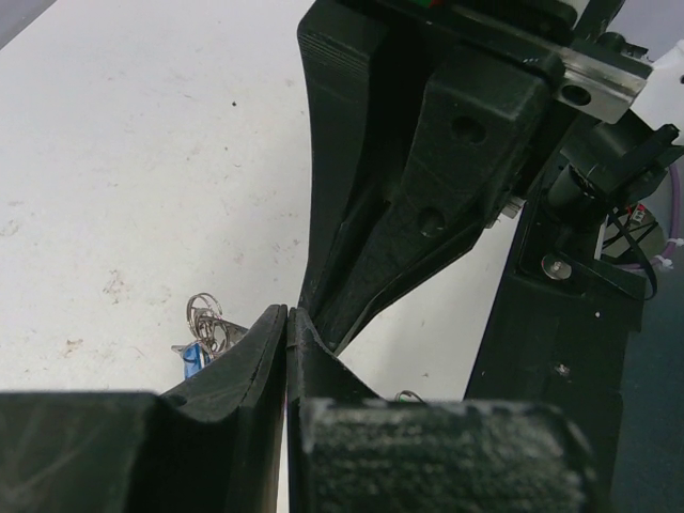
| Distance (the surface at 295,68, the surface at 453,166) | 550mm |
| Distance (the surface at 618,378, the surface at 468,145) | 431mm |
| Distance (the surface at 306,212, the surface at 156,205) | 165mm |
